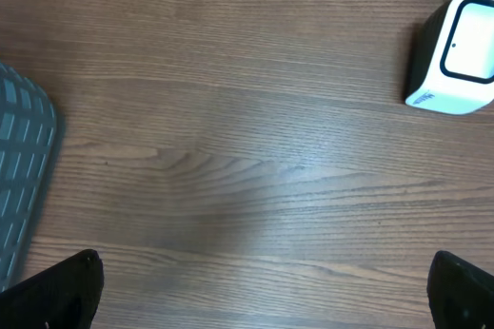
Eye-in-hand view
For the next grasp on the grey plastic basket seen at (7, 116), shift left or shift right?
left
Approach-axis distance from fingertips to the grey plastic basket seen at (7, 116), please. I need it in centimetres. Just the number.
19.0
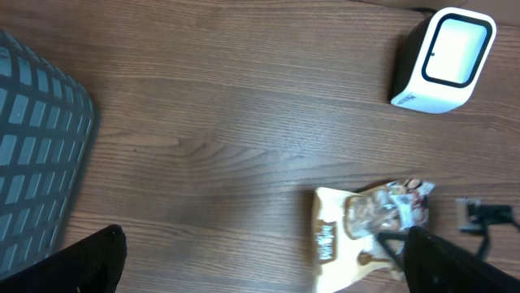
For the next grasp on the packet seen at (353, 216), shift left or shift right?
right
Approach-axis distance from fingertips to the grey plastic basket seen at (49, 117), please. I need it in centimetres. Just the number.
18.5
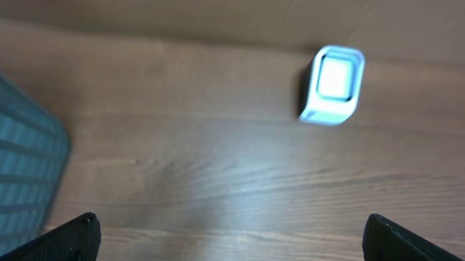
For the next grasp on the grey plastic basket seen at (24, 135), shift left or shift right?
left
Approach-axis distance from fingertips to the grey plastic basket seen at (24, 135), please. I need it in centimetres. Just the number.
20.9
